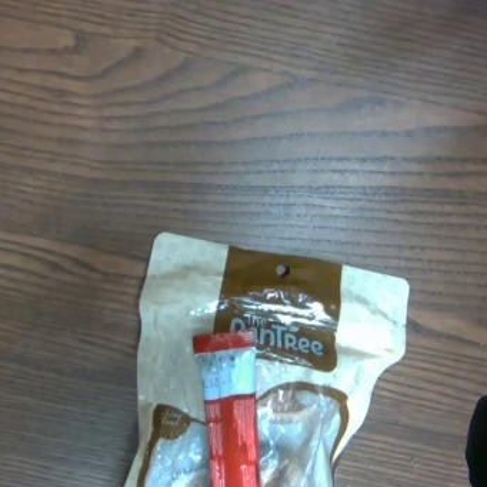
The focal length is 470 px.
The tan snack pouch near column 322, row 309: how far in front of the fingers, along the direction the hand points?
I'd say 15.6 centimeters.

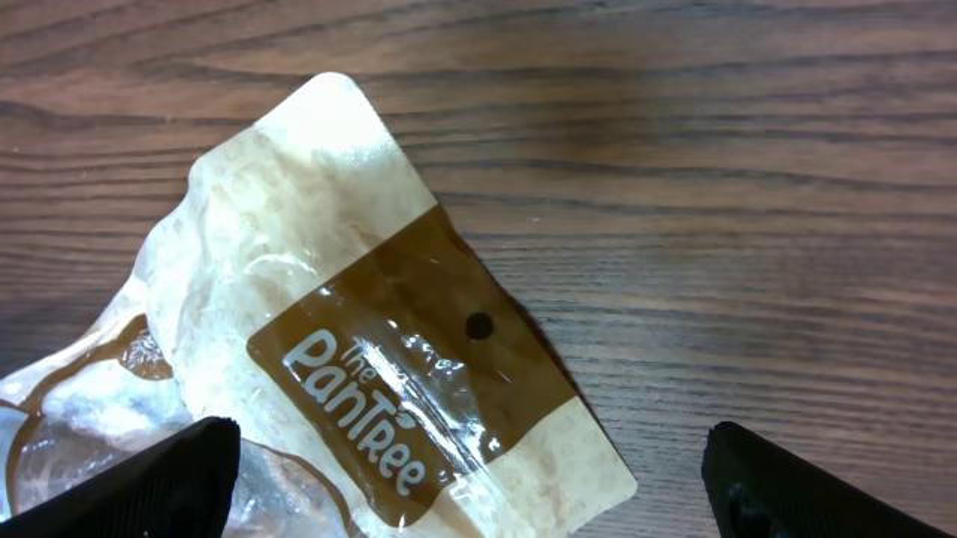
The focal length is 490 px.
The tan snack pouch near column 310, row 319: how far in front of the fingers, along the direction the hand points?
I'd say 4.2 centimeters.

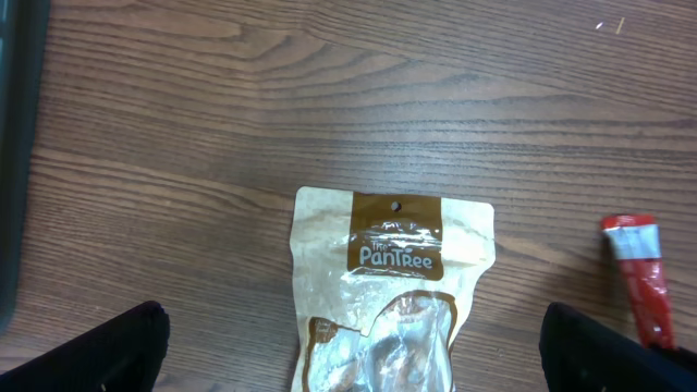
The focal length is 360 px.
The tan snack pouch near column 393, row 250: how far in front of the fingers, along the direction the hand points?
I'd say 14.6 centimeters.

